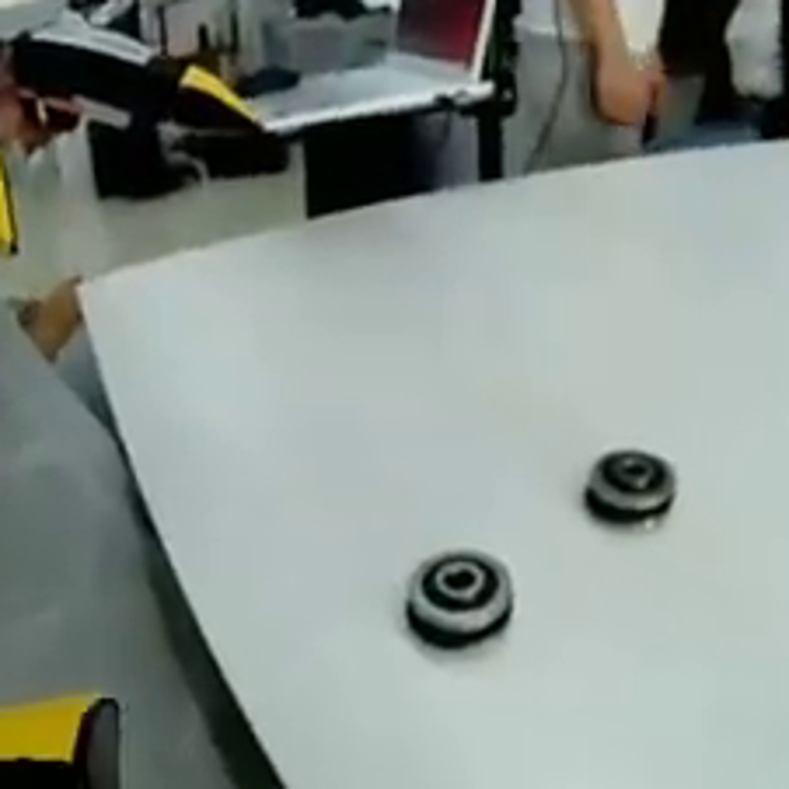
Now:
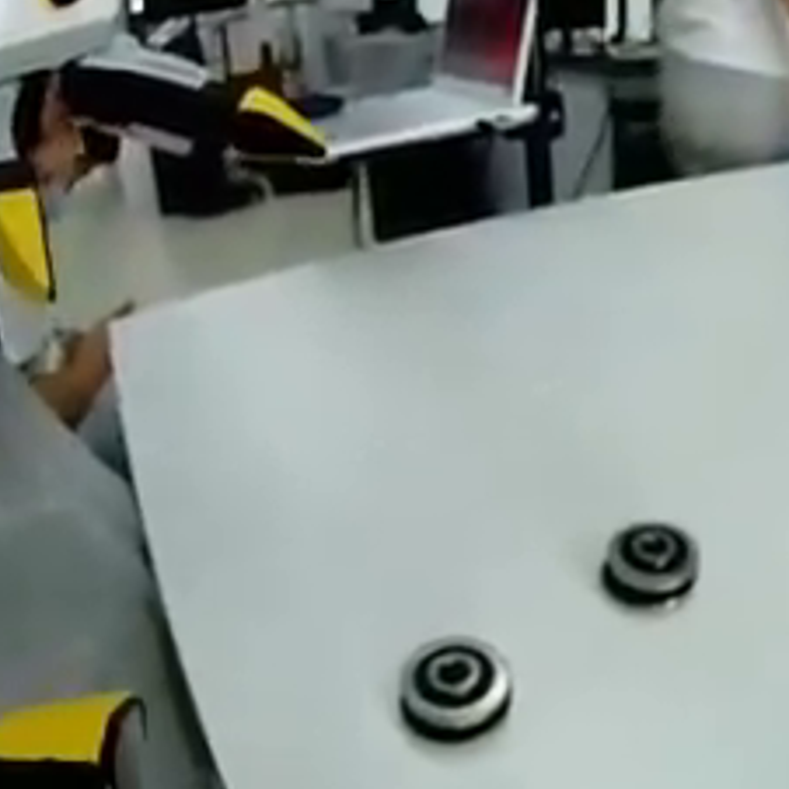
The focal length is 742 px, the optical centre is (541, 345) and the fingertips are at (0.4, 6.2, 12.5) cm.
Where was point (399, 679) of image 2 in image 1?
[406, 586]
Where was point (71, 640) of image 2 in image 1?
[63, 569]
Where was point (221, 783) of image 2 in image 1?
[225, 688]
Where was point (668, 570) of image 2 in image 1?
[647, 491]
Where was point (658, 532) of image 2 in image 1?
[637, 458]
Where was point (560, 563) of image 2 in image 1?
[545, 489]
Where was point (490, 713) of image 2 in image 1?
[494, 619]
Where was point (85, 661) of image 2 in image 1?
[78, 588]
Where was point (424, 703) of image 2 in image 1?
[431, 608]
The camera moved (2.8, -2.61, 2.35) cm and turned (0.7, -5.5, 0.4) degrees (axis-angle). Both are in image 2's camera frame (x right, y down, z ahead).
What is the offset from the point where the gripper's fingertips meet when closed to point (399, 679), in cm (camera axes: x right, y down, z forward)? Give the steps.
In image 1: (406, 586)
Lens distortion: too large to triangulate
Depth: about 25.5 cm
Right of the camera: about -5.3 cm
Down from the camera: about 12.5 cm
Offset = (right, down, depth) - fingertips = (-5.3, 12.5, 25.5) - (0.4, 6.2, 12.5) = (-5.7, 6.3, 13.0) cm
Would the fingertips close on that exact spot? no
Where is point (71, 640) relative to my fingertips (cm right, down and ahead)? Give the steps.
In image 1: (63, 569)
Lens distortion: too large to triangulate
Depth: about 26.0 cm
Right of the camera: about -20.7 cm
Down from the camera: about 13.0 cm
Offset = (right, down, depth) - fingertips = (-20.7, 13.0, 26.0) - (0.4, 6.2, 12.5) = (-21.1, 6.8, 13.5) cm
Would the fingertips close on that exact spot? no
